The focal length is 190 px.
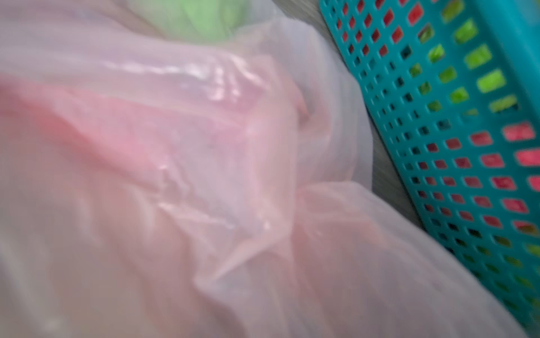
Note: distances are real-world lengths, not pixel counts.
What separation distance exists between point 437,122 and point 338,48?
0.299ft

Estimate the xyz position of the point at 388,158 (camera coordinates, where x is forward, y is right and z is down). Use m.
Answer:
(0.158, 0.106, -0.009)

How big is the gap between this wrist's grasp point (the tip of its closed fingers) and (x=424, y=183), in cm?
13.5

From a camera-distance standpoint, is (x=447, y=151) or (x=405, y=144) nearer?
(x=447, y=151)

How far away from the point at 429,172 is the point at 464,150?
3.0 centimetres

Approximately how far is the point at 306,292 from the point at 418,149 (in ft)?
0.404

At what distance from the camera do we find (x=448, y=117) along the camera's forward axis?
0.105 m

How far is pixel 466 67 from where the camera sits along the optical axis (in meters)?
0.087

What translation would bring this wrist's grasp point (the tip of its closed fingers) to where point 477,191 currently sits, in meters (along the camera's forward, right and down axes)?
(0.015, 0.125, -0.039)

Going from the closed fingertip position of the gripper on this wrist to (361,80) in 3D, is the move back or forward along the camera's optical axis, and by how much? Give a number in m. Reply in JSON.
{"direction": "forward", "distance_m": 0.055}

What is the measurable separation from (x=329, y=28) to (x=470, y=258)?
0.639ft

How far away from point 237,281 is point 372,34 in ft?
0.551

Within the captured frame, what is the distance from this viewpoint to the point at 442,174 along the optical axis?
125 mm

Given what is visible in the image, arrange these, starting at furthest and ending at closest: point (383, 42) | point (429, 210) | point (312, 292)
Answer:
point (429, 210) > point (383, 42) > point (312, 292)

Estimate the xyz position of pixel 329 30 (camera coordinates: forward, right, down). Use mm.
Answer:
(159, 57, -109)

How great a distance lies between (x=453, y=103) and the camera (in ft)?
0.325

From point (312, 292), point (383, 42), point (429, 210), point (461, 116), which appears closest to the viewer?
point (312, 292)

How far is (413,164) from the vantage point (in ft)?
0.465

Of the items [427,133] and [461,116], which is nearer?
[461,116]

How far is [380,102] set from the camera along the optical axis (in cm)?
14.4

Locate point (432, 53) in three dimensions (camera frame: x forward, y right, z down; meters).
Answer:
(0.098, 0.089, -0.056)

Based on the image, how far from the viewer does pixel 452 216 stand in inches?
5.18

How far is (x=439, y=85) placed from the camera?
4.00 inches

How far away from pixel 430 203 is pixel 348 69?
0.117 m

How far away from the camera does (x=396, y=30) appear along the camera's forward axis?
112 millimetres
